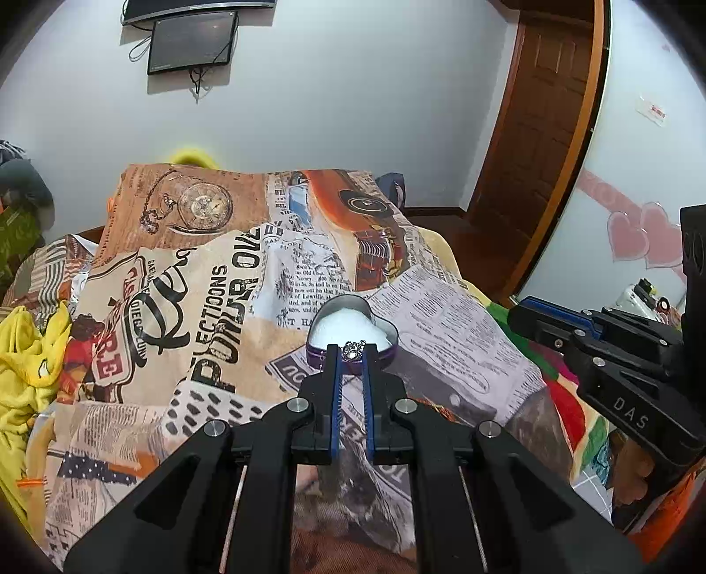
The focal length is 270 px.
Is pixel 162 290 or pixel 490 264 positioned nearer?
pixel 162 290

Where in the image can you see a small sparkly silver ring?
(353, 350)

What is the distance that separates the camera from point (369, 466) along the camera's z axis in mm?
185

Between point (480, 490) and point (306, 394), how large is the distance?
0.064 m

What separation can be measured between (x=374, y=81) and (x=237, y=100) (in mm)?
753

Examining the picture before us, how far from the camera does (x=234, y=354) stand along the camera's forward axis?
244 millimetres

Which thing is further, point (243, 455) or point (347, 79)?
point (347, 79)

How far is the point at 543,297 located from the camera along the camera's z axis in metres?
1.084

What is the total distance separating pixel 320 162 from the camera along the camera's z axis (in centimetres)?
143.2

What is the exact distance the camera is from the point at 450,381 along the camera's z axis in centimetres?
27.4

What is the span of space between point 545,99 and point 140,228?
2222 millimetres

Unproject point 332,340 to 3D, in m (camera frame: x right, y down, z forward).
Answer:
(-0.023, 0.062, 0.294)

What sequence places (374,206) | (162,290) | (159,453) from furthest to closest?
(374,206) > (162,290) > (159,453)

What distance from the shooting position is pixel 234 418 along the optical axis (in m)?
0.191

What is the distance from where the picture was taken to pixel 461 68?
1.304m

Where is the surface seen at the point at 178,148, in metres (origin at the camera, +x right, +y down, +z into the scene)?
(-0.866, -0.670, 1.003)

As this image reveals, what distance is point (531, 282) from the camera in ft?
3.748

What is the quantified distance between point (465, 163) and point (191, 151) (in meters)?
1.943
